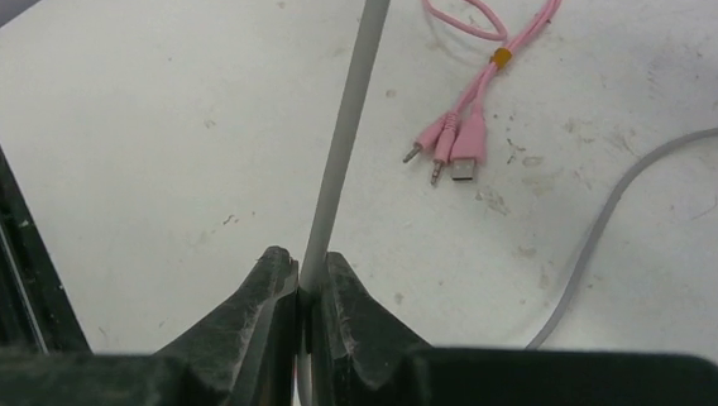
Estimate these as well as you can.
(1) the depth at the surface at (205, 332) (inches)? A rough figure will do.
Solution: 3 in
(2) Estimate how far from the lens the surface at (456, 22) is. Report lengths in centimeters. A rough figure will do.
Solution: 37 cm
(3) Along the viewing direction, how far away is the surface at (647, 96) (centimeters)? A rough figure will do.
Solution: 32 cm
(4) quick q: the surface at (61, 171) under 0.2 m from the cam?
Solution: No
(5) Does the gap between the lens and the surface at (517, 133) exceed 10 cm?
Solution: Yes
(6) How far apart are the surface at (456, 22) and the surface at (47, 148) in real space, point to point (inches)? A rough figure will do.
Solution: 12 in
